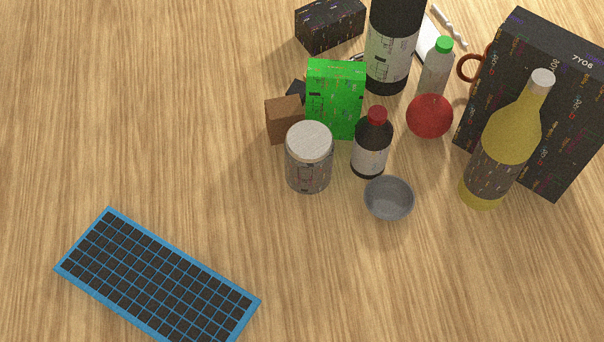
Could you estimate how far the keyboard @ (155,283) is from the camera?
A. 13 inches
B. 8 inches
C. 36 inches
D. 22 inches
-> C
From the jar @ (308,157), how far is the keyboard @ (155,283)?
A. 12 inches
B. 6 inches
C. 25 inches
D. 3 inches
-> A
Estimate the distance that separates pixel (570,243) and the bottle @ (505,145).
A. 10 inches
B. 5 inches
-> A
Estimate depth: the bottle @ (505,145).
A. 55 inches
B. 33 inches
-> B
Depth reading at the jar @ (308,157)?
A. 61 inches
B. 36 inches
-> B
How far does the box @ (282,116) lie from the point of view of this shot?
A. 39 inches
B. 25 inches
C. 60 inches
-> A
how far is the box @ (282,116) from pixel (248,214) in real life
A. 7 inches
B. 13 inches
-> A
